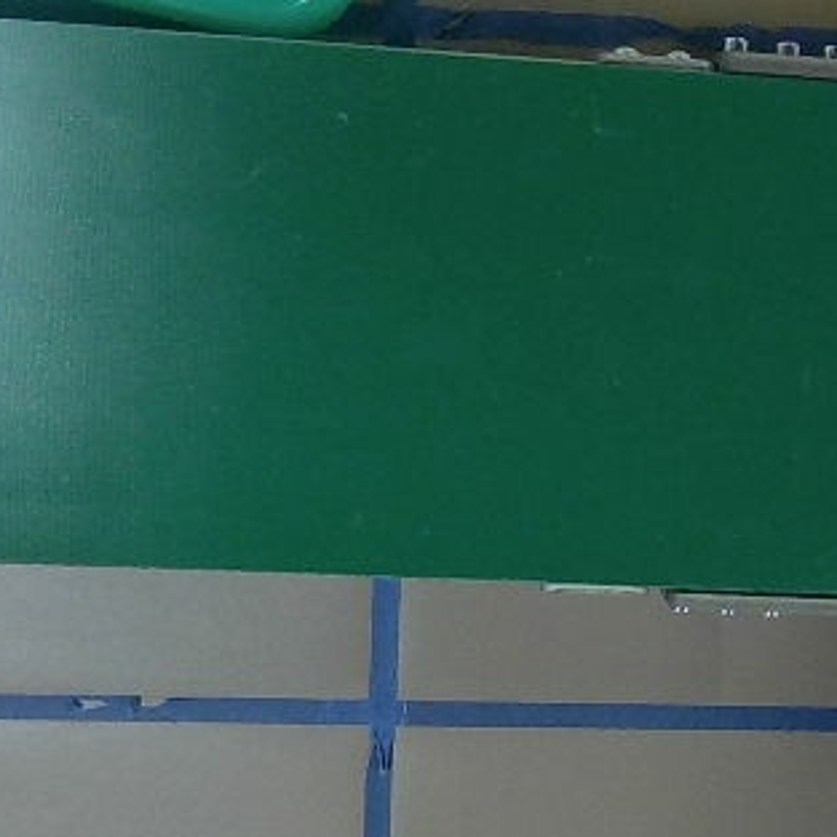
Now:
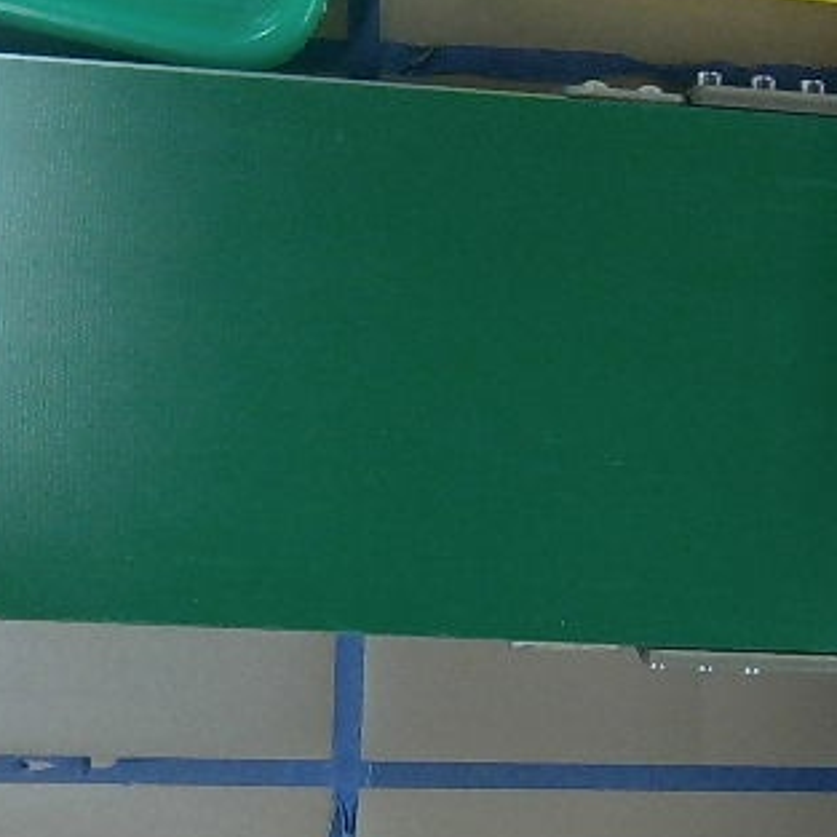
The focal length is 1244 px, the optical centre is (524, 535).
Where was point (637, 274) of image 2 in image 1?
[666, 233]
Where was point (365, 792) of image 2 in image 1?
[400, 730]
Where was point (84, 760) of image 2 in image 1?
[134, 699]
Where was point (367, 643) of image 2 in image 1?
[403, 585]
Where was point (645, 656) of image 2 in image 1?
[670, 599]
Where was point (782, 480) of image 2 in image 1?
[802, 430]
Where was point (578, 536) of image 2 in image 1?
[608, 484]
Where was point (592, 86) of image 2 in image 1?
[623, 52]
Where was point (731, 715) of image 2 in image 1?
[750, 657]
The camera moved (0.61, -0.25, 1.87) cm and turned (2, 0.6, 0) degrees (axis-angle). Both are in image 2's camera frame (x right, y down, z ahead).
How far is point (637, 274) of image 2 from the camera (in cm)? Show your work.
Match in image 1: (666, 233)
Lens distortion: small
With the camera's turn undone = (666, 233) rotated by (-2, -0.6, 0) degrees = (652, 279)
Parallax in x = 652 - 637 = 15 px
Pixels from centre = 652 - 524 = 128 px
Depth = (focal length * move right - pixels from centre * move ahead) / parallax = (1244 * 0.61 - 128 * 1.87) / 15 = (758.84 - 239.36) / 15 = 519.48 / 15 = 34.6 cm
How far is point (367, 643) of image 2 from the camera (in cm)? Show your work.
Match in image 1: (403, 585)
Lens distortion: small
With the camera's turn undone = (403, 585) rotated by (-2, -0.6, 0) degrees = (390, 629)
Parallax in x = 390 - 367 = 23 px
Pixels from centre = 390 - 524 = -134 px
Depth = (focal length * move right - pixels from centre * move ahead) / parallax = (1244 * 0.61 - (-134) * 1.87) / 23 = (758.84 - (-250.58)) / 23 = 1009.42 / 23 = 43.9 cm
